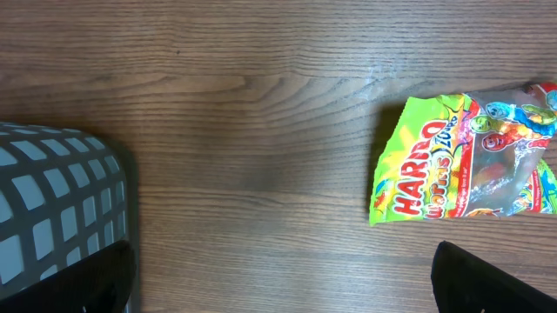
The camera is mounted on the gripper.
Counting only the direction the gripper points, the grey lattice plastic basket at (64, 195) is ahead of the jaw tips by 9 cm.
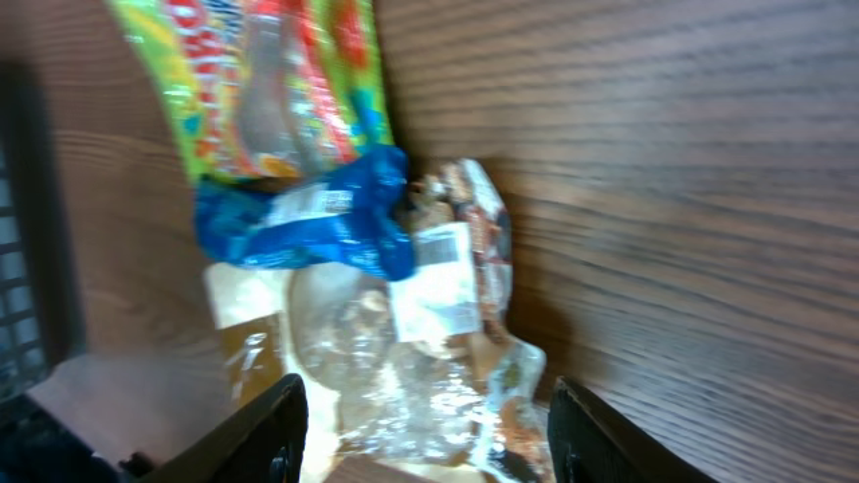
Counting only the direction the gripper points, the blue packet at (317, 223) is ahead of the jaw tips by 11 cm.
